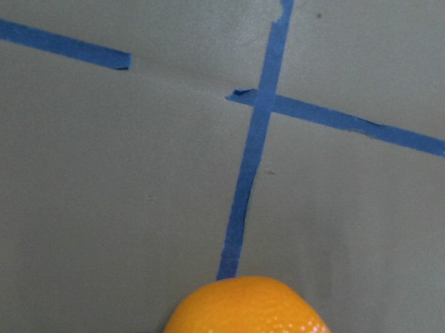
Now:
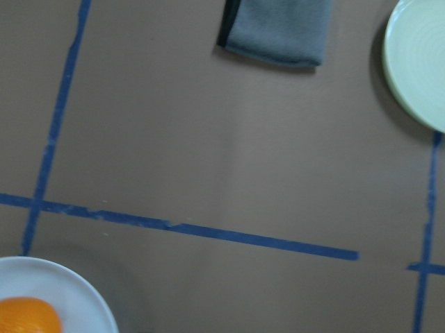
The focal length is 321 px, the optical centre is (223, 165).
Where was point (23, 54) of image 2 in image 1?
out of view
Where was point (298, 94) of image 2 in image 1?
out of view
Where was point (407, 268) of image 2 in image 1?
[228, 96]
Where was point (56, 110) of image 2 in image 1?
out of view
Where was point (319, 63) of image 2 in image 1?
out of view
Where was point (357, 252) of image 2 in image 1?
[127, 55]
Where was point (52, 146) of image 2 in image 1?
out of view
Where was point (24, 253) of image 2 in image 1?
out of view
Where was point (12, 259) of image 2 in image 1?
out of view
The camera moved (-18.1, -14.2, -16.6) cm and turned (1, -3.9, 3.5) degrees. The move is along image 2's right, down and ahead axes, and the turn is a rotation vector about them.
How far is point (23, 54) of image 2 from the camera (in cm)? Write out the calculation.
In image 1: out of view, so can't triangulate
Depth ≈ 32.4 cm
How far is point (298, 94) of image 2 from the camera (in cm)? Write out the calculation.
In image 1: out of view, so can't triangulate
Depth ≈ 34.6 cm
